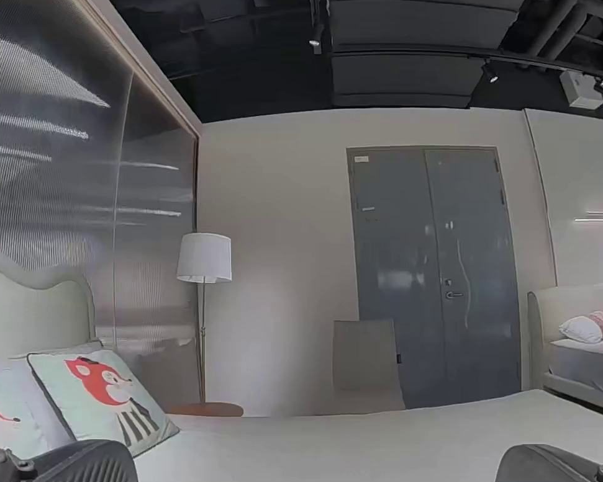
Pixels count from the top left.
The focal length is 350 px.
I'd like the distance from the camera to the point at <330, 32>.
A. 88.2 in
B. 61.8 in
A

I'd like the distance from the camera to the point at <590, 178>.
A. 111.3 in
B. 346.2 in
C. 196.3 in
A

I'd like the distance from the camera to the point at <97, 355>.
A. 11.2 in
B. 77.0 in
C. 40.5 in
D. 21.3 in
C

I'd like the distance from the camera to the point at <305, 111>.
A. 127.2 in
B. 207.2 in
A

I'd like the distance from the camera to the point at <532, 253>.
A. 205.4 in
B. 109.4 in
B

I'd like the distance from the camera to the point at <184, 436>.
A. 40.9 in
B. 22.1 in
A

